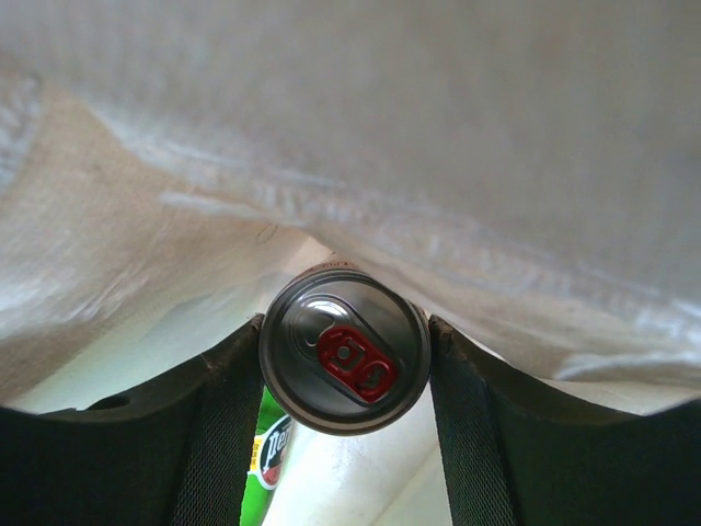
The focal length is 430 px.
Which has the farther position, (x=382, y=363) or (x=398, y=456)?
(x=398, y=456)

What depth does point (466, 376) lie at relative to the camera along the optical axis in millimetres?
95

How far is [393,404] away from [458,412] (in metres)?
0.026

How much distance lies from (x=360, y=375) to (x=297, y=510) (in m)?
0.194

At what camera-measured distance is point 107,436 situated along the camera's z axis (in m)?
0.050

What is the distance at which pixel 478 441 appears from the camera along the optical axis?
0.085 meters

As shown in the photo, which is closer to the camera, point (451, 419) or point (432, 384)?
point (451, 419)

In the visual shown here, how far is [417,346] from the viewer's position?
0.391 ft

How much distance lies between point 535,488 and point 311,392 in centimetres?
7.2

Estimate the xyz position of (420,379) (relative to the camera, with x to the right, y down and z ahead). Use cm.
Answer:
(2.0, 3.2, 12.2)

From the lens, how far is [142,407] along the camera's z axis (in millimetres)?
70

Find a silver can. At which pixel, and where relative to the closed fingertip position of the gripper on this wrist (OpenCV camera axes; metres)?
[345, 363], offset (0.000, 0.008, -0.028)

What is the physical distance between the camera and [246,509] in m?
0.227

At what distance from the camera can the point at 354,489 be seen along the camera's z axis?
267 mm

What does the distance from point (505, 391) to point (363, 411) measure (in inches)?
2.05

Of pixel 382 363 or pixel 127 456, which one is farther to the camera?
pixel 382 363

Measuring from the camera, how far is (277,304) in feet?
0.398

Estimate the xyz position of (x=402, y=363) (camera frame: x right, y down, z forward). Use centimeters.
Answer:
(1.4, 2.6, 12.0)
